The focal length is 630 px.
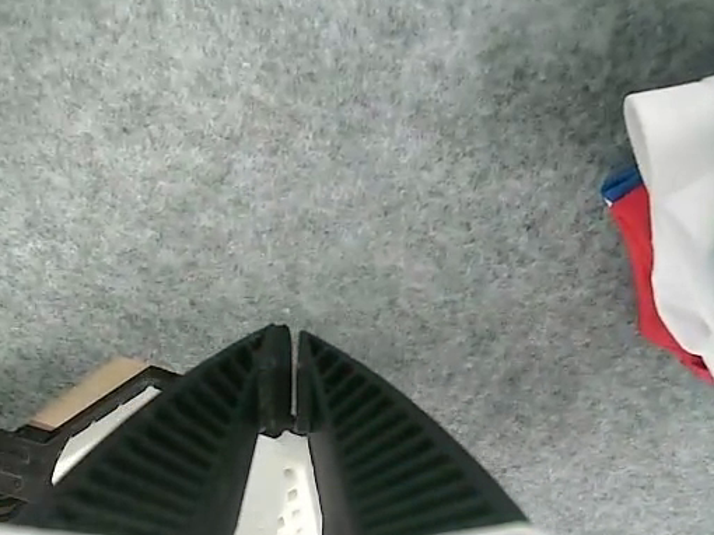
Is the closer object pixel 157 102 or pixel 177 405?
pixel 177 405

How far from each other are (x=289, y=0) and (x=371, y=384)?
0.381 ft

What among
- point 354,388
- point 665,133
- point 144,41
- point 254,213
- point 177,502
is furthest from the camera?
point 254,213

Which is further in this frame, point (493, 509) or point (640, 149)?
point (640, 149)

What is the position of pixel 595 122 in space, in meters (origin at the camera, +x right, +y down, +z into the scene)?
(0.072, -0.044, 0.193)

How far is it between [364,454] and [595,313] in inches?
6.08

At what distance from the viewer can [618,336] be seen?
0.232 m

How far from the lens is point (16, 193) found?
0.205 meters

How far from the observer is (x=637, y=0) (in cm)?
17.6

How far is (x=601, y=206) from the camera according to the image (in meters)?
0.207

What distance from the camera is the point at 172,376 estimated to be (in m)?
0.240

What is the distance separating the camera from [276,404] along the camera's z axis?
0.123 metres

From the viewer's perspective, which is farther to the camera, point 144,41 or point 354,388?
point 144,41

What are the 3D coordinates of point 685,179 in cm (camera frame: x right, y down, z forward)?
(7.9, -2.1, 15.5)

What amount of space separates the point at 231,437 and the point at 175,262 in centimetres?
12.8

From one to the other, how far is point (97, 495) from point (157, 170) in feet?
0.446

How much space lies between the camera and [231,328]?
0.759 ft

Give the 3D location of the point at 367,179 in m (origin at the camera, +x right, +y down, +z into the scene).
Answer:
(0.003, -0.028, 0.203)

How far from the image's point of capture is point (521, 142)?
196mm

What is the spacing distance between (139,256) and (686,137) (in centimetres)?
17.0

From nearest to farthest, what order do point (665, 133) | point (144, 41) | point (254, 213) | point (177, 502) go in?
point (177, 502) < point (665, 133) < point (144, 41) < point (254, 213)

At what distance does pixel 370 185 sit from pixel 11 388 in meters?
0.164

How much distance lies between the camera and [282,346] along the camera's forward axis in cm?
12.9
